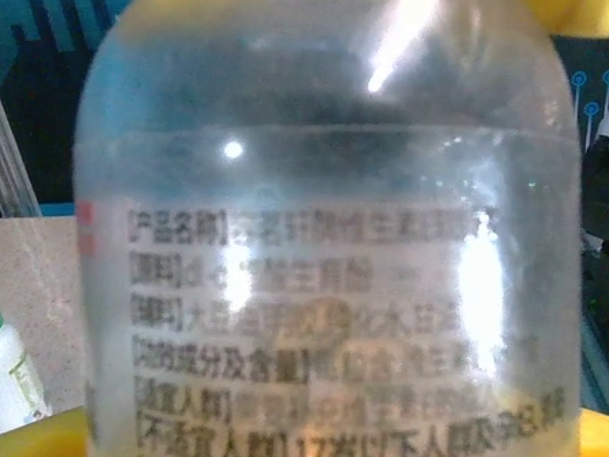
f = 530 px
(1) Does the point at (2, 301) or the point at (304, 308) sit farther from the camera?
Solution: The point at (2, 301).
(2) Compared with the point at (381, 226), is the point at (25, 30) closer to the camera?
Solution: No.
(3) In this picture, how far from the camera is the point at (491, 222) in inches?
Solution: 1.9 in.
